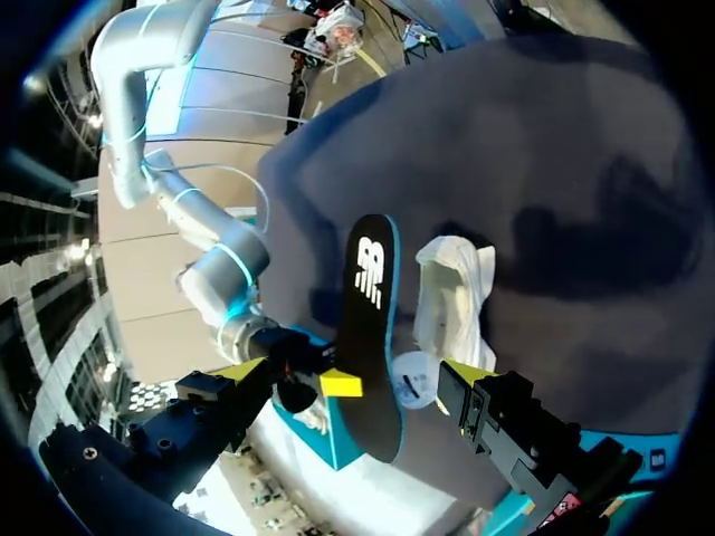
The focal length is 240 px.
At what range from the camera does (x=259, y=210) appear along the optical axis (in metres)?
0.89

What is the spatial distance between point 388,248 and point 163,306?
2.35 m

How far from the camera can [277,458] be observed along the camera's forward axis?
13.570 feet

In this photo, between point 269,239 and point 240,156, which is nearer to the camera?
point 269,239

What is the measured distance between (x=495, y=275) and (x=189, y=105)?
2394 mm

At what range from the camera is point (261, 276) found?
36.93 inches

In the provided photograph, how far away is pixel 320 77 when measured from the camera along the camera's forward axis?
5.447 ft

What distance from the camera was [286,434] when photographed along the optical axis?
11.036 feet

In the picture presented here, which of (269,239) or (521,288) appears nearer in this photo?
(521,288)

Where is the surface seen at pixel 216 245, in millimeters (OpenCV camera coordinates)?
(-239, -49, 354)

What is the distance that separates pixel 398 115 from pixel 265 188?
63.6 cm

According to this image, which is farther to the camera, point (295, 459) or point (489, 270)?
point (295, 459)

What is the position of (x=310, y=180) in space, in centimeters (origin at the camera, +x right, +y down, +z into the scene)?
(-12.5, -25.7, 60.7)

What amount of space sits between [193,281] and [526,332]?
50.8cm

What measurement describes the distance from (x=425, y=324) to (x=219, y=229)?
36.8 cm

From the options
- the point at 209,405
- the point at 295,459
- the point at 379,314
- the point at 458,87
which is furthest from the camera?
the point at 295,459

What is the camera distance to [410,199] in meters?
0.39

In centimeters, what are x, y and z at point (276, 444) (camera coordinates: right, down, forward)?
(-171.5, 371.7, 393.5)

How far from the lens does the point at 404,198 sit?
1.317ft

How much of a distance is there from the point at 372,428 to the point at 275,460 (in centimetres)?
641.9

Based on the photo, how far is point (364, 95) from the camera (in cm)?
42.5

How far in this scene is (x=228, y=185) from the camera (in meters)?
1.73

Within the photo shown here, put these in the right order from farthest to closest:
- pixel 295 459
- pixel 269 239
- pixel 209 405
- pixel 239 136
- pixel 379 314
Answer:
1. pixel 295 459
2. pixel 239 136
3. pixel 269 239
4. pixel 379 314
5. pixel 209 405
